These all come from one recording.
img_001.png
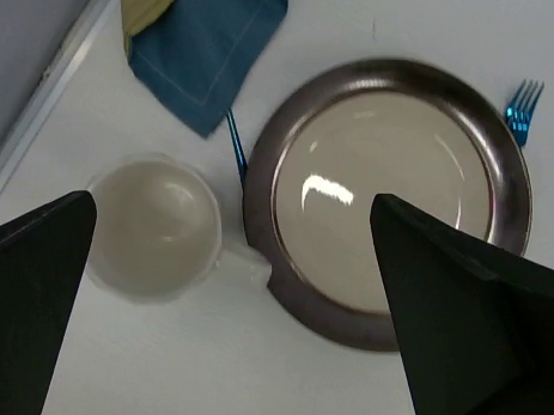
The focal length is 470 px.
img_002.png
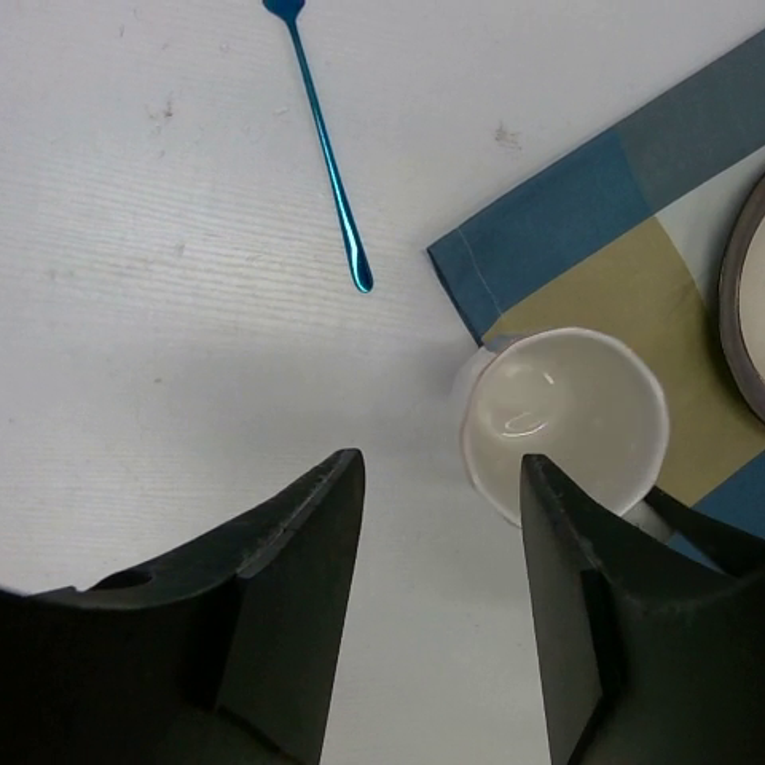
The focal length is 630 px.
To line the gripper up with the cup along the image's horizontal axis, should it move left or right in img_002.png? Right.
